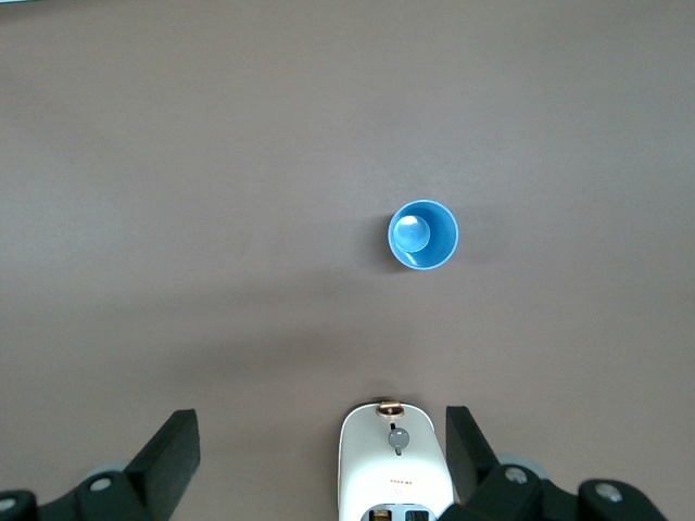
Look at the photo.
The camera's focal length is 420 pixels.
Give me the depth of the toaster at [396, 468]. 0.467m
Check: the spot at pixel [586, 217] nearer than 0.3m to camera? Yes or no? No
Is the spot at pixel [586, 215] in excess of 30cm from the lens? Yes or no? Yes
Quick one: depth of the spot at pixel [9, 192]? 0.603m
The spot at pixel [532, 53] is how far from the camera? 0.576m
